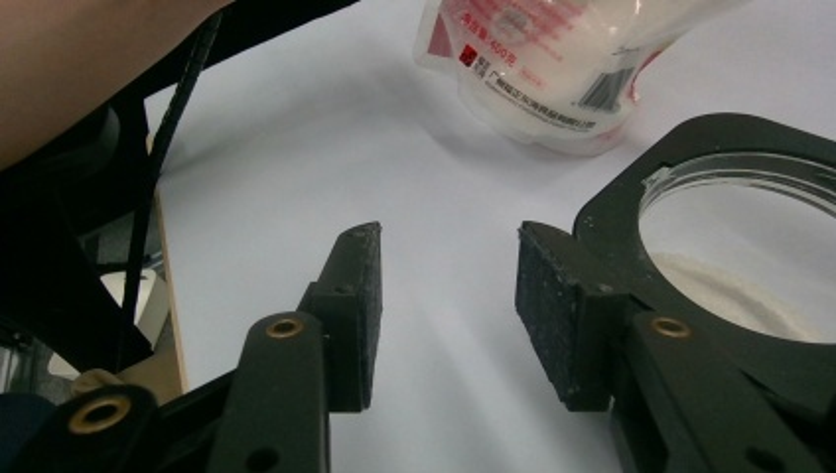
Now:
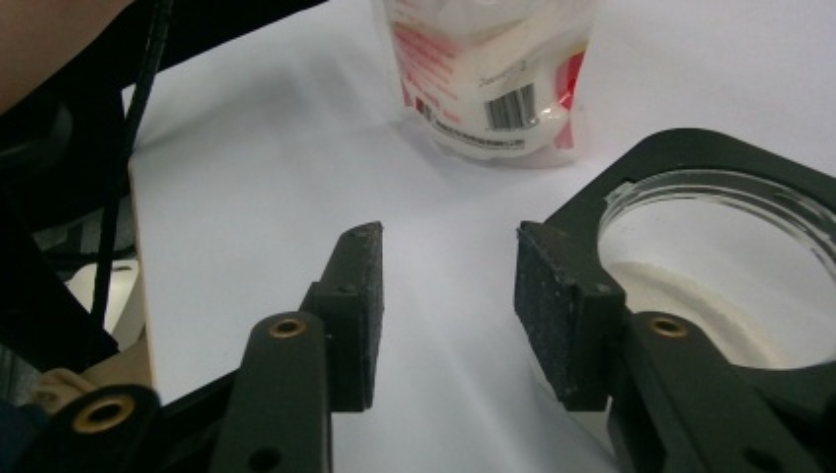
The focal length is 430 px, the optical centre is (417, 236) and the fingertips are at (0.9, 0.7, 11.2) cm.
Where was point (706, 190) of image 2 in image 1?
[745, 174]
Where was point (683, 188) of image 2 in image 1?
[721, 172]
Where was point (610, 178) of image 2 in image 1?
[647, 162]
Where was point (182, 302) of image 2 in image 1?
[209, 302]
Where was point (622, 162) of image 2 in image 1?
[658, 146]
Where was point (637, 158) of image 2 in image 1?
[673, 143]
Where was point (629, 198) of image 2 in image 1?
[667, 182]
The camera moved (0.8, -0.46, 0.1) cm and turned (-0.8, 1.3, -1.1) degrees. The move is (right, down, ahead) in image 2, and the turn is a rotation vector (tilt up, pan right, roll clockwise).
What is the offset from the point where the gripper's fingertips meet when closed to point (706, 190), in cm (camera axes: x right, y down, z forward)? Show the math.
Same point in image 1: (745, 174)
Lens distortion: small
With the camera's turn undone = (745, 174) rotated by (0.8, -1.3, 1.1) degrees = (732, 175)
Disparity in x = 732 - 706 = 26 px
Pixels from centre = 732 - 417 = 315 px
Depth = (focal length × move right - pixels from centre × move ahead) / disparity = (430 × 0.8 - 315 × 0.1) / 26 = (344 - 31.5) / 26 = 312.5 / 26 = 12.0 cm
Right of the camera = (x - centre x) × depth / focal length = (706 - 417) × 12.0 / 430 = 8.1 cm
Down from the camera = (y - centre y) × depth / focal length = (190 - 236) × 12.0 / 430 = -1.3 cm
From the fingertips = (right, down, depth) - fingertips = (8.1, -1.3, 12.0) - (0.9, 0.7, 11.2) = (7.2, -2.0, 0.8) cm
Is that point where the fingertips would close? no
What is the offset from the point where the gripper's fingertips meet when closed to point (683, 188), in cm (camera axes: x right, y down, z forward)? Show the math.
Same point in image 1: (721, 172)
Lens distortion: small
With the camera's turn undone = (721, 172) rotated by (0.8, -1.3, 1.1) degrees = (708, 173)
Disparity in x = 708 - 683 = 25 px
Pixels from centre = 708 - 417 = 291 px
Depth = (focal length × move right - pixels from centre × move ahead) / disparity = (430 × 0.8 - 291 × 0.1) / 25 = (344 - 29.1) / 25 = 314.9 / 25 = 12.6 cm
Right of the camera = (x - centre x) × depth / focal length = (683 - 417) × 12.6 / 430 = 7.8 cm
Down from the camera = (y - centre y) × depth / focal length = (188 - 236) × 12.6 / 430 = -1.4 cm
From the fingertips = (right, down, depth) - fingertips = (7.8, -1.4, 12.6) - (0.9, 0.7, 11.2) = (6.9, -2.1, 1.4) cm
Is that point where the fingertips would close? no
